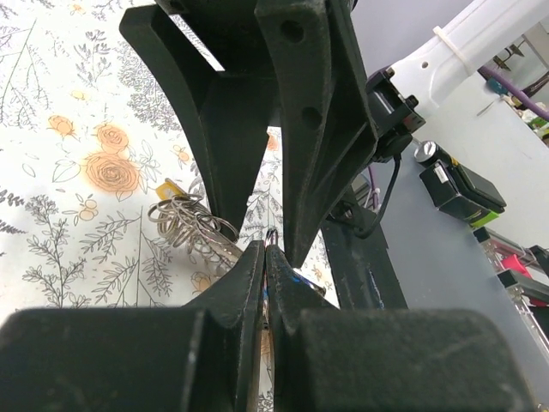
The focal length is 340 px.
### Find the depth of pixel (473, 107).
239.8 cm

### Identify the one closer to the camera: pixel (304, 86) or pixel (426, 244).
Pixel (304, 86)

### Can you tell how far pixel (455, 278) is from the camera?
55.0 cm

